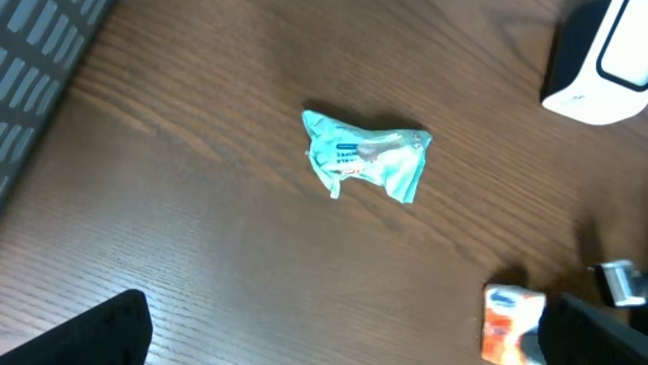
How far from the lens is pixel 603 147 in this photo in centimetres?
45.5

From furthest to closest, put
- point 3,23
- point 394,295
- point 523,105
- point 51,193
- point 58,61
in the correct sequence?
point 523,105, point 394,295, point 51,193, point 58,61, point 3,23

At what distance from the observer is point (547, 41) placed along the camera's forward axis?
17.25 inches

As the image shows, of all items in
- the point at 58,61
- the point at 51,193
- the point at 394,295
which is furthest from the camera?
the point at 394,295

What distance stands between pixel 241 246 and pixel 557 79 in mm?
360

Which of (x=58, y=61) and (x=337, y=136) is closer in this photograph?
(x=58, y=61)

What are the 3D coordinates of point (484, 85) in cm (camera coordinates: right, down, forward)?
(16.9, -10.2, 42.1)

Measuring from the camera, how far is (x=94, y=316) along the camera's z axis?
8.3cm

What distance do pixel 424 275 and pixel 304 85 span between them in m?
0.22

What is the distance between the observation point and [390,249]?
1.310 feet

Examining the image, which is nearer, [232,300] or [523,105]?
[232,300]

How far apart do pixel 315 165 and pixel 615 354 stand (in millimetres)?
288

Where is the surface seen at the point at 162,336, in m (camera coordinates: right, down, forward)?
(-0.136, 0.130, 0.356)

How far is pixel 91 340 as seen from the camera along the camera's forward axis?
0.266ft

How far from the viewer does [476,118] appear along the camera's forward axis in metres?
0.42

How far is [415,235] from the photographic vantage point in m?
0.41

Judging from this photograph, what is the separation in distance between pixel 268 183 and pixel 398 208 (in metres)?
0.13

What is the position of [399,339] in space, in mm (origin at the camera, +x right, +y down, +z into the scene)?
(74, 152, 402)

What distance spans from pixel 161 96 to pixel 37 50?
121 mm

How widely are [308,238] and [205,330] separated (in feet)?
0.39

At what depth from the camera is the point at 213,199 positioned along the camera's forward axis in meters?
0.36

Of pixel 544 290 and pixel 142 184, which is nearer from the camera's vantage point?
pixel 142 184

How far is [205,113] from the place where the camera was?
0.36 meters
